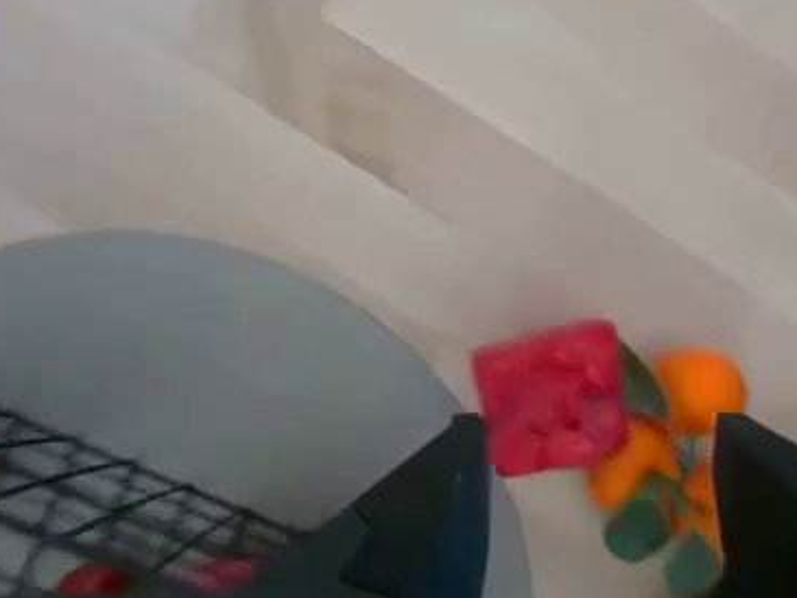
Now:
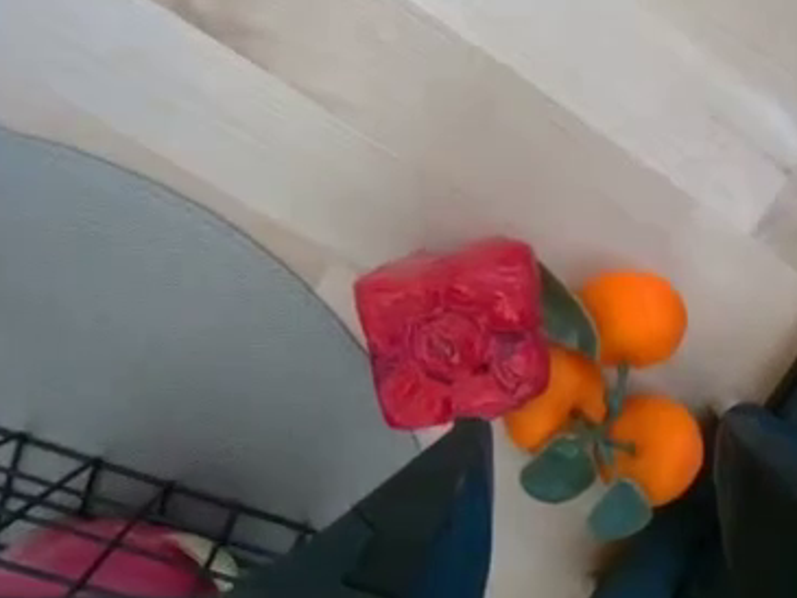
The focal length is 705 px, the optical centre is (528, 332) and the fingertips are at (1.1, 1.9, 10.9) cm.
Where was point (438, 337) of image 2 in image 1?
[539, 396]
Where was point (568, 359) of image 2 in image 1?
[645, 423]
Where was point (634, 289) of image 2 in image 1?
[701, 365]
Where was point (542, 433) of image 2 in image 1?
[623, 489]
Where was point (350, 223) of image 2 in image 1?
[466, 314]
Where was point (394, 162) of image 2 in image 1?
[502, 265]
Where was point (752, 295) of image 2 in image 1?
out of view
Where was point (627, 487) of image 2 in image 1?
[698, 540]
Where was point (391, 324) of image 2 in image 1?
[501, 386]
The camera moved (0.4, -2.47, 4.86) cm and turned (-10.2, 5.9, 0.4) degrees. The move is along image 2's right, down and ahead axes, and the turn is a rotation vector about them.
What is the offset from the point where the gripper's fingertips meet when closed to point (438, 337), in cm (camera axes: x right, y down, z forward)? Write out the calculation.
Match in image 1: (539, 396)
Lens distortion: small
Corrected for the turn = (539, 396) rotated by (10.2, -5.9, -0.4) degrees = (466, 270)
Parallax in y = 270 - 337 = -67 px
Pixels from centre = 270 - 332 = -62 px
Depth = (focal length × move down - pixels from centre × move ahead) / parallax = (705 × (-2.47) - (-62) × 4.86) / (-67) = (-1741.35 - (-301.32)) / (-67) = -1440.03 / (-67) = 21.5 cm
Right of the camera = (x - centre x) × depth / focal length = (438 - 528) × 21.5 / 705 = -2.7 cm
Down from the camera = (y - centre y) × depth / focal length = (337 - 332) × 21.5 / 705 = 0.2 cm
From the fingertips = (right, down, depth) - fingertips = (-2.7, 0.2, 21.5) - (1.1, 1.9, 10.9) = (-3.8, -1.7, 10.6) cm
Would closing now pinch that exact spot? no
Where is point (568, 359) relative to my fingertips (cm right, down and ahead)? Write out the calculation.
Match in image 1: (645, 423)
Lens distortion: small
Corrected for the turn = (645, 423) rotated by (10.2, -5.9, -0.4) degrees = (571, 296)
Parallax in y = 296 - 359 = -63 px
Pixels from centre = 296 - 332 = -36 px
Depth = (focal length × move down - pixels from centre × move ahead) / parallax = (705 × (-2.47) - (-36) × 4.86) / (-63) = (-1741.35 - (-174.96)) / (-63) = -1566.39 / (-63) = 24.9 cm
Right of the camera = (x - centre x) × depth / focal length = (568 - 528) × 24.9 / 705 = 1.4 cm
Down from the camera = (y - centre y) × depth / focal length = (359 - 332) × 24.9 / 705 = 1.0 cm
From the fingertips = (right, down, depth) - fingertips = (1.4, 1.0, 24.9) - (1.1, 1.9, 10.9) = (0.3, -0.9, 14.0) cm
Would closing now pinch that exact spot? no
